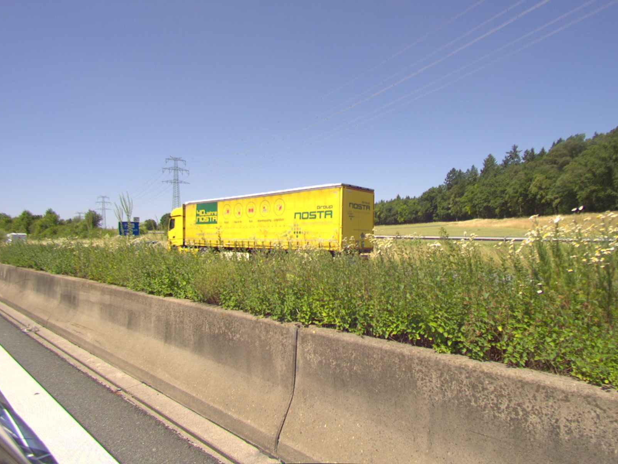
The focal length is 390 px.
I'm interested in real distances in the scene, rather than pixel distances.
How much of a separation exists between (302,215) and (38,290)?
39.8 ft

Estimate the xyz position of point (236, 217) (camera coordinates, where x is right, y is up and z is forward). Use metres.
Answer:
(-4.17, 0.83, 22.30)

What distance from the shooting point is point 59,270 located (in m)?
7.29

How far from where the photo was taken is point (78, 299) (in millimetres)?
6131

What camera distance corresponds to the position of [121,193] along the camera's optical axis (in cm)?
774

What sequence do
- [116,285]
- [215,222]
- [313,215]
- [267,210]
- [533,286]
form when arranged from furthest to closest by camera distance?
[215,222] → [267,210] → [313,215] → [116,285] → [533,286]

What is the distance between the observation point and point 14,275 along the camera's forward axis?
9.49m

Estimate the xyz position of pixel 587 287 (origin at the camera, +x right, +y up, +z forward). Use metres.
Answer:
(1.79, -0.34, 2.43)

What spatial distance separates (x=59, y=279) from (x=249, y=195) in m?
14.9

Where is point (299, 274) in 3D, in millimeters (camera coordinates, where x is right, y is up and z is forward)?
(-101, -464, 4359)

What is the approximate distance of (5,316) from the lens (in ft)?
26.2

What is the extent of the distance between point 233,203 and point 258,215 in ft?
7.96

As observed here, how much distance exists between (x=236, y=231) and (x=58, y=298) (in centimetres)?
1546

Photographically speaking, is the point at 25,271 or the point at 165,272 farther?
the point at 25,271

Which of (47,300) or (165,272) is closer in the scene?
(165,272)

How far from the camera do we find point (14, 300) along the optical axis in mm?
8771

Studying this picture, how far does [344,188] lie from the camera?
16.9m

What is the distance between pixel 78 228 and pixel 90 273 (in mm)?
84100

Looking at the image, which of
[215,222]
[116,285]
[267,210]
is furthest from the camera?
[215,222]

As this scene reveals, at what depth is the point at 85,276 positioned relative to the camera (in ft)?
24.0

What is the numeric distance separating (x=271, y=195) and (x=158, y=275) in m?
15.9

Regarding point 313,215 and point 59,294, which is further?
point 313,215

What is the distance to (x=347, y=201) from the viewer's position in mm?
16749
